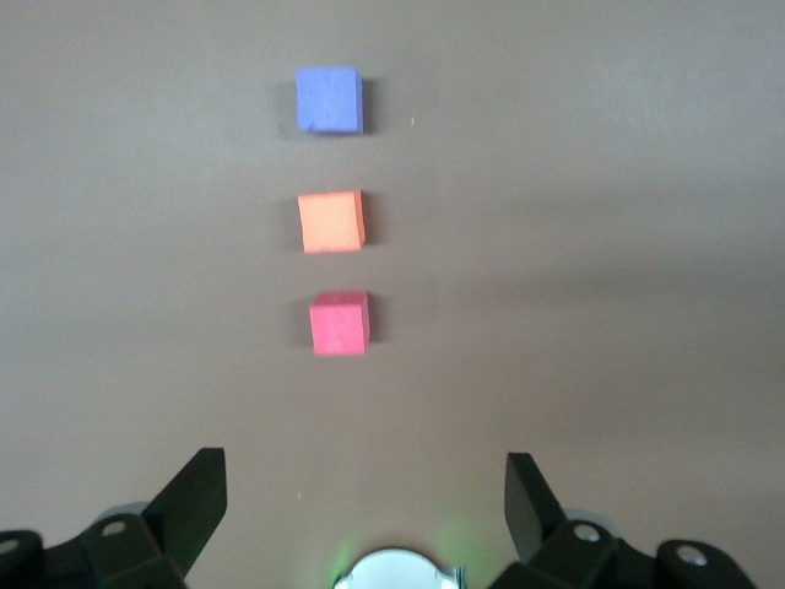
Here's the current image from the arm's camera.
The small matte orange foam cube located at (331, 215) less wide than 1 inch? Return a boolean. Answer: false
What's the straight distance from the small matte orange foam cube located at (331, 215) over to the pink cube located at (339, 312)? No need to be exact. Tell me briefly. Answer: Approximately 4 inches.
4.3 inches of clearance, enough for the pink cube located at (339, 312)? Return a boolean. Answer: true
